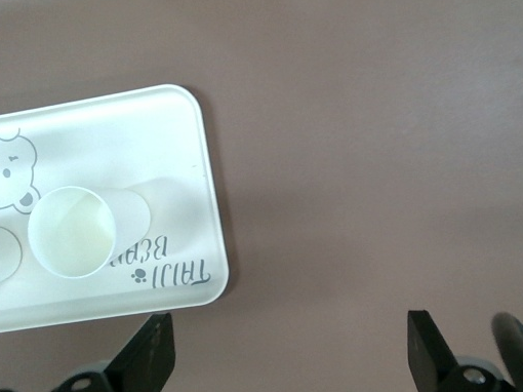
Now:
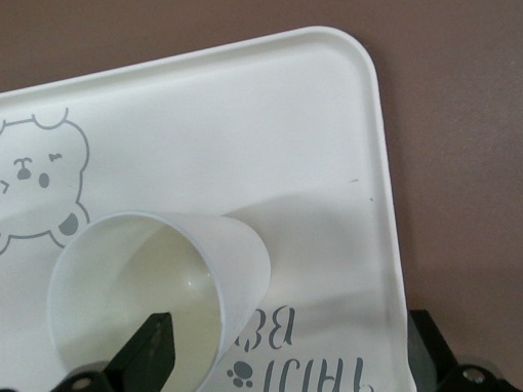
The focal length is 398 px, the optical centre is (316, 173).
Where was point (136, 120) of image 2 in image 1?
[66, 136]
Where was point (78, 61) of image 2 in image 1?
[22, 97]
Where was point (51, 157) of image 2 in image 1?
[11, 158]
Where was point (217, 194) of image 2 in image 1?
[119, 177]
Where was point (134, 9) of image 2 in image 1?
[58, 66]
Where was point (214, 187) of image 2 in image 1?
[117, 173]
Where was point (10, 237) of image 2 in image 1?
out of view
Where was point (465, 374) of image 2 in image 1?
on the gripper
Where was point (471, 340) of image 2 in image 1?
[256, 246]
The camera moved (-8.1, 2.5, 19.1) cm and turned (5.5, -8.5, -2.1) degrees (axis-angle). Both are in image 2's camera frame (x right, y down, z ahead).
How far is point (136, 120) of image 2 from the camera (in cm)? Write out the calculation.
Match in image 1: (66, 136)
Lens distortion: small
With the camera's turn undone = (66, 136) rotated by (-5.5, 8.5, 2.1) degrees = (144, 168)
Parallax in y = 168 - 120 = 48 px
Pixels from centre = 168 - 173 = -5 px
Depth = (focal length × move down - pixels from centre × move ahead) / parallax = (398 × 2.5 - (-5) × 19.1) / 48 = (995 - (-95.5)) / 48 = 1090.5 / 48 = 22.7 cm
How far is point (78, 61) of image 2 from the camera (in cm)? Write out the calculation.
Match in image 1: (22, 97)
Lens distortion: small
With the camera's turn undone = (22, 97) rotated by (-5.5, 8.5, 2.1) degrees = (110, 132)
Parallax in y = 132 - 61 = 71 px
Pixels from centre = 132 - 173 = -41 px
Depth = (focal length × move down - pixels from centre × move ahead) / parallax = (398 × 2.5 - (-41) × 19.1) / 71 = (995 - (-783.1)) / 71 = 1778.1 / 71 = 25.0 cm
